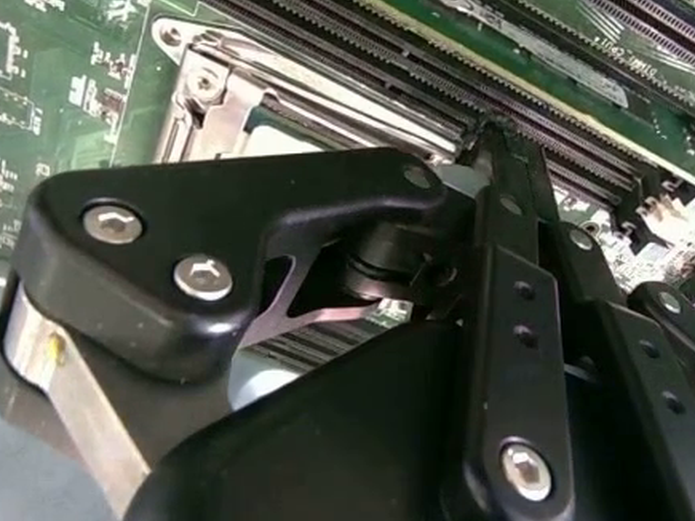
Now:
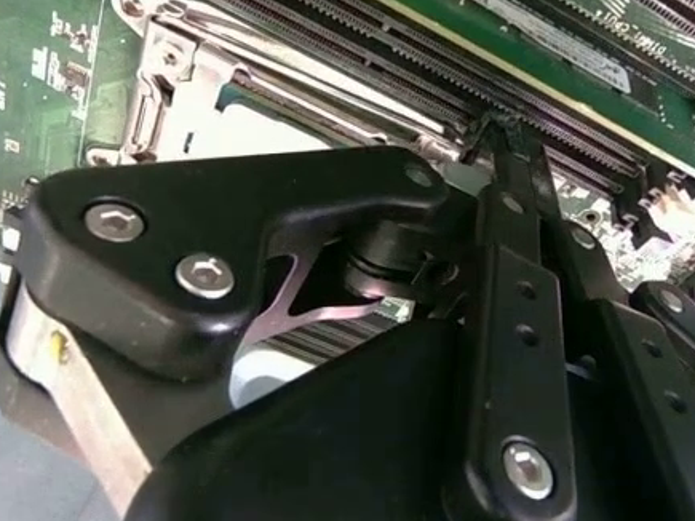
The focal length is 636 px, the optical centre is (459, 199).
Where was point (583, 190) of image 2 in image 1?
[584, 203]
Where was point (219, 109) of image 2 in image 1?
[247, 131]
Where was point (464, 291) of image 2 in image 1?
on the gripper
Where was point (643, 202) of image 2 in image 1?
[640, 210]
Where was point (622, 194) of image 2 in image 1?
[620, 205]
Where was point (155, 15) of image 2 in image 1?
[192, 44]
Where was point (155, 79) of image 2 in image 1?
[188, 103]
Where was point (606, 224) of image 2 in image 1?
[605, 235]
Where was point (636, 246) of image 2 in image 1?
[634, 253]
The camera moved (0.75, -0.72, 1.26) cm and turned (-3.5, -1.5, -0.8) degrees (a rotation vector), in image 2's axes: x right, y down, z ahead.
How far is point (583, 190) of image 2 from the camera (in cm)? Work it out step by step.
Same point in image 1: (584, 203)
Lens distortion: small
With the camera's turn undone = (584, 203) rotated by (3.5, 1.5, 0.8) degrees = (602, 166)
Shift in y = 166 - 190 = -24 px
Pixels from centre = 166 - 199 = -33 px
Depth = (focal length * move down - pixels from centre * move ahead) / shift = (636 * (-0.72) - (-33) * 1.26) / (-24) = (-457.92 - (-41.58)) / (-24) = -416.34 / (-24) = 17.3 cm
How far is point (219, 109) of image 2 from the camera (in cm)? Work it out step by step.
Same point in image 1: (247, 131)
Lens distortion: small
With the camera's turn undone = (247, 131) rotated by (3.5, 1.5, 0.8) degrees = (265, 89)
Shift in x = 265 - 219 = 46 px
Pixels from centre = 265 - 459 = -194 px
Depth = (focal length * move right - pixels from centre * move ahead) / shift = (636 * 0.75 - (-194) * 1.26) / 46 = (477 - (-244.44)) / 46 = 721.44 / 46 = 15.7 cm
